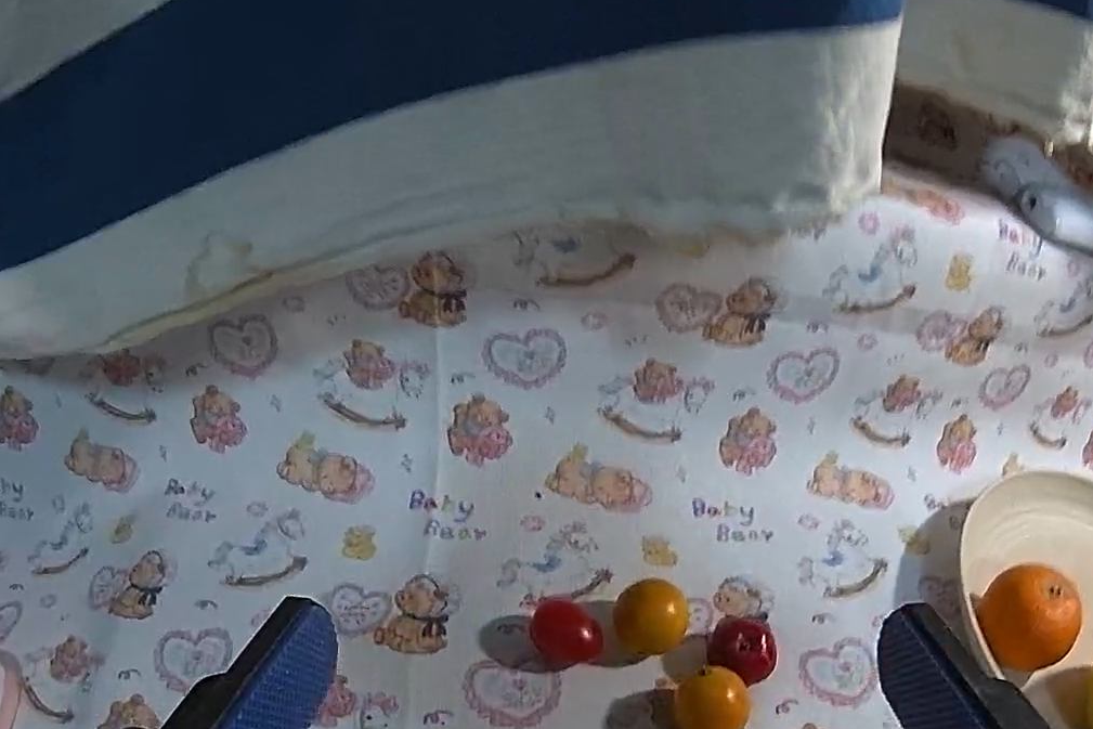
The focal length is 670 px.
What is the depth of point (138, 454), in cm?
27.8
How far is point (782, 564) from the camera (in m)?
0.287
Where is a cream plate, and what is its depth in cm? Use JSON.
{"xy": [1071, 524], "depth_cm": 30.7}
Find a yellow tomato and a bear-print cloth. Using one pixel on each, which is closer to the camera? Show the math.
Yellow tomato: at (650, 617), depth ≈ 23.5 cm
Bear-print cloth: at (428, 446), depth ≈ 30.4 cm
Depths: 23.5 < 30.4
Closer: yellow tomato
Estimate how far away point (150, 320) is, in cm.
18.4
